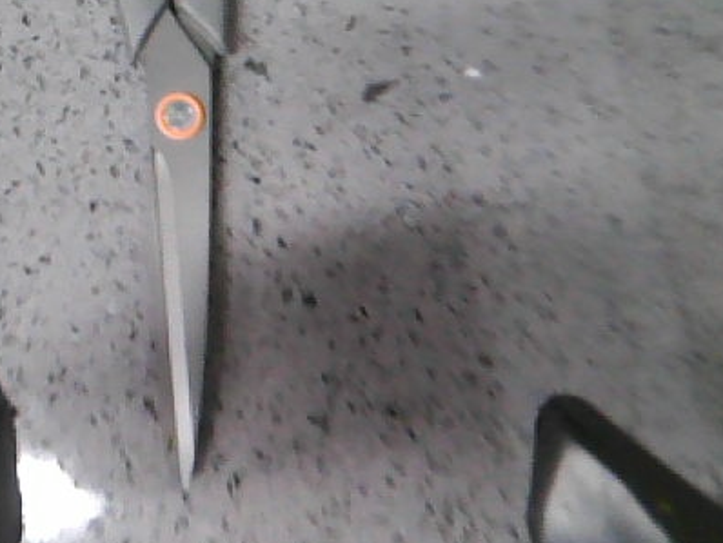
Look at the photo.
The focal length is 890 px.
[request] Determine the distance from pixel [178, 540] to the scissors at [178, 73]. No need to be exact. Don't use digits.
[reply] four inches
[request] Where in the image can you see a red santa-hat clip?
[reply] not visible
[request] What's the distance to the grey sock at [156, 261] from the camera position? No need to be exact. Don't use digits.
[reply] not visible
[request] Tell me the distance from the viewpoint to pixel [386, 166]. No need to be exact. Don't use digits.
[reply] nine inches
